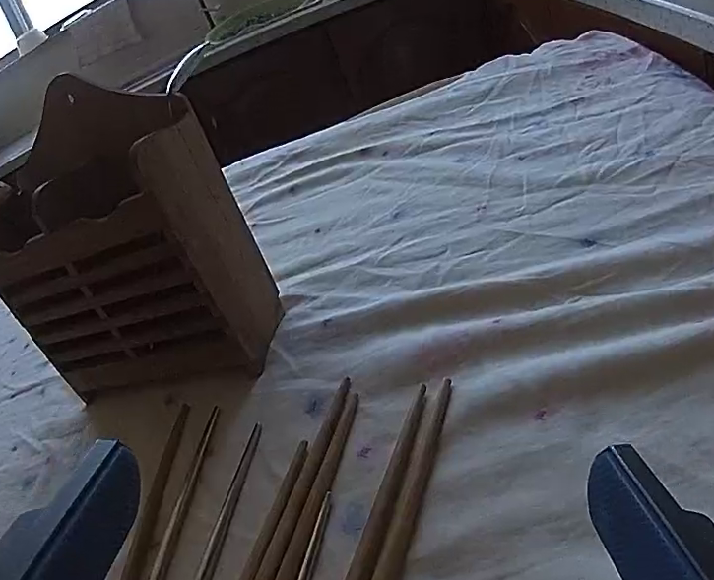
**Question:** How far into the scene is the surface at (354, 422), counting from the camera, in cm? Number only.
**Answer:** 26.8

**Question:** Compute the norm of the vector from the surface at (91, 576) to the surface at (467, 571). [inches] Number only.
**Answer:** 5.4

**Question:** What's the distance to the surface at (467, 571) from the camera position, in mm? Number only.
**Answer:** 187

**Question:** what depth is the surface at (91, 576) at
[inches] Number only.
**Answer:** 3.4

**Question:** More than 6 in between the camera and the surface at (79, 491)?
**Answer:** No

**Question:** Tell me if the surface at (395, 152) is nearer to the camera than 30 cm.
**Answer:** No

